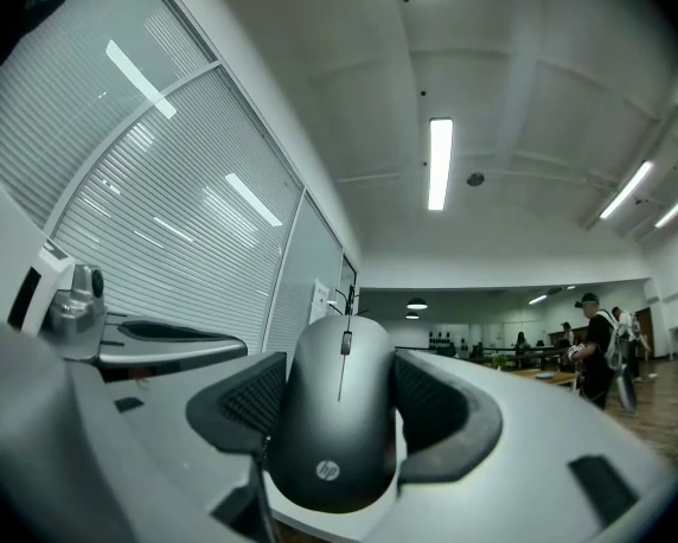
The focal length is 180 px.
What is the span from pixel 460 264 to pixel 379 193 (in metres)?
1.824

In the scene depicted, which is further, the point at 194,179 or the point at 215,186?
the point at 215,186

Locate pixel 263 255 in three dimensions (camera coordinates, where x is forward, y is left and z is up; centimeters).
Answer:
(104.6, 46.3, 9.7)

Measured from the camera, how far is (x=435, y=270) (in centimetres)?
280.9

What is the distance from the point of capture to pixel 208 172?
67.1cm

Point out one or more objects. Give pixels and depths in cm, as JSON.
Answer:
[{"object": "dark grey mouse", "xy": [339, 427], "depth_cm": 6.8}]

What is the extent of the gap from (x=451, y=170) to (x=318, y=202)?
6.899ft

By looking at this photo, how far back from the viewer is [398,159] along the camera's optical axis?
2.171 m

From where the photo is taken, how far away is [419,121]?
1.626 metres

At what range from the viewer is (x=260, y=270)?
1016mm

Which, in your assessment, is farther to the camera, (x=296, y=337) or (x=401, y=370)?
(x=296, y=337)

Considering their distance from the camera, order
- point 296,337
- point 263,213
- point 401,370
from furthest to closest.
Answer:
point 296,337
point 263,213
point 401,370

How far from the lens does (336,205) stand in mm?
2116

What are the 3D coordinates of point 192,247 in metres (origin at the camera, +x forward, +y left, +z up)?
(0.645, 0.638, 0.101)

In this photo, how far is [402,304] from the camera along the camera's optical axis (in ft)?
18.039

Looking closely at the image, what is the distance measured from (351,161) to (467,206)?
2.206 m

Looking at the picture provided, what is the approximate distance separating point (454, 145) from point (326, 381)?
2871mm

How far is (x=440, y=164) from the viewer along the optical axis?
140.6 cm
